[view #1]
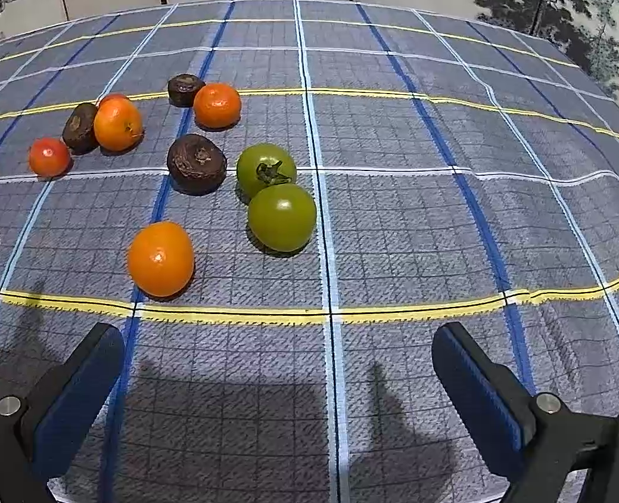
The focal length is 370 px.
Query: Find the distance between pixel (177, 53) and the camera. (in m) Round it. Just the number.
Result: 0.37
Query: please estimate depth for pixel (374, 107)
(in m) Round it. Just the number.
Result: 0.31
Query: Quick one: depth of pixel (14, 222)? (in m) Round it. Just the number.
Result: 0.21
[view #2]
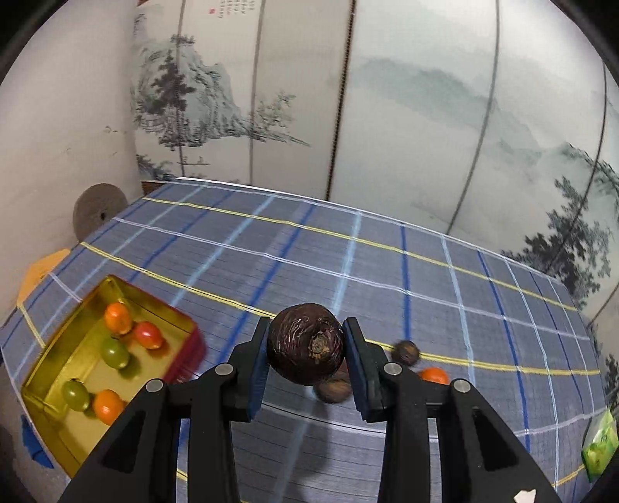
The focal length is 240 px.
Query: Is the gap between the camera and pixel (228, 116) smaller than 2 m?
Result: yes
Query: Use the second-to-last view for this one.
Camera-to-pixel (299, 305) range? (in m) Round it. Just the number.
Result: 0.19
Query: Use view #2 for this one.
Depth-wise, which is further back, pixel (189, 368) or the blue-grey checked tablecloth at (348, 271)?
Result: blue-grey checked tablecloth at (348, 271)
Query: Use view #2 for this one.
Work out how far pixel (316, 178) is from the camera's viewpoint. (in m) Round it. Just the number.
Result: 0.92
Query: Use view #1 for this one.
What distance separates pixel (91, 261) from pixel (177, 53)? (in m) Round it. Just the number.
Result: 0.30
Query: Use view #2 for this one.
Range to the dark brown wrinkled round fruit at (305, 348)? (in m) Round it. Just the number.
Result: 0.10
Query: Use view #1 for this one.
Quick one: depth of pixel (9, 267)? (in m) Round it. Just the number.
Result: 0.19
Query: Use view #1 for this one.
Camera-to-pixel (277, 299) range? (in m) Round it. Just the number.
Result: 0.19
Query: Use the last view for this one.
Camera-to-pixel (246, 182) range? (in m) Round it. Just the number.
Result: 1.22
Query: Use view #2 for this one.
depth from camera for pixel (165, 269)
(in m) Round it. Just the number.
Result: 0.35
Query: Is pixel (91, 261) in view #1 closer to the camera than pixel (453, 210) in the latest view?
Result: yes
